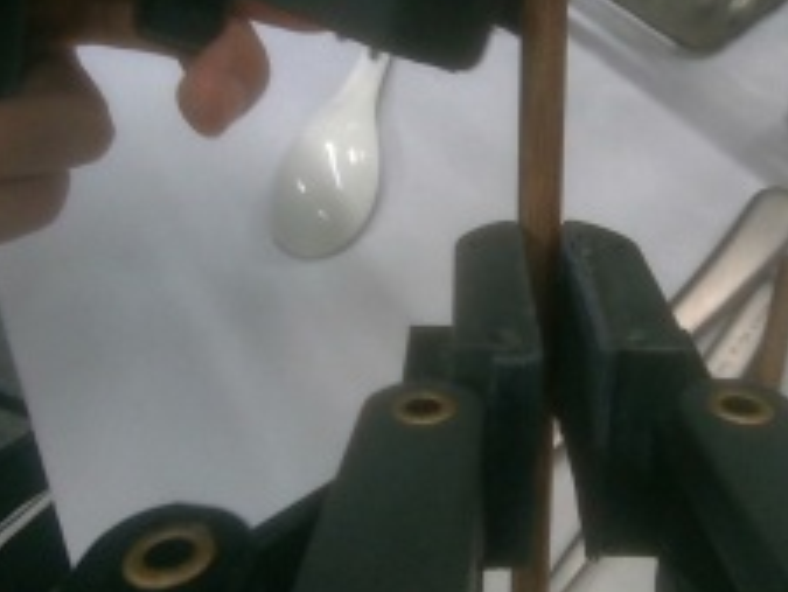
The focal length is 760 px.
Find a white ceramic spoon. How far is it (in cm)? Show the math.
Position in the image: (327, 194)
Edges: (296, 147), (376, 160)
Size in pixels = √((376 − 296)² + (160 − 147)²) = 81 px
True size ≈ 3.0 cm
Depth = focal length × true size / size in pixels = 760 × 3.0 / 81 = 28.1 cm
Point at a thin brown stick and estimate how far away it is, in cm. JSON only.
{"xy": [541, 106], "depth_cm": 8.9}
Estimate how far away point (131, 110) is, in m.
0.33
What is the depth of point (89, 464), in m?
0.24
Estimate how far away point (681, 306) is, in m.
0.22
